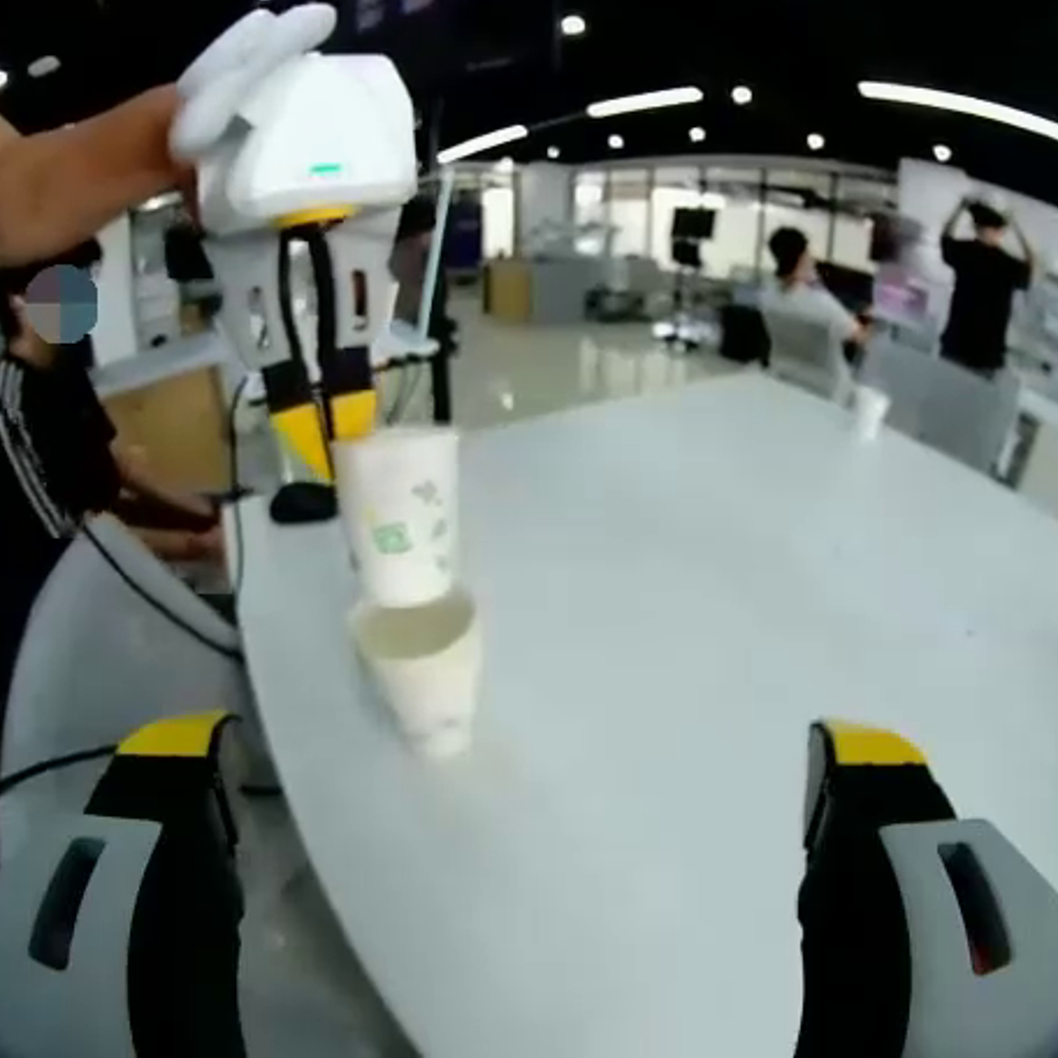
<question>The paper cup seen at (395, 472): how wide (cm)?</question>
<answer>Approximately 5.6 centimetres.</answer>
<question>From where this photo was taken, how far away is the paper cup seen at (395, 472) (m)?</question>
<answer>Approximately 0.217 metres.</answer>
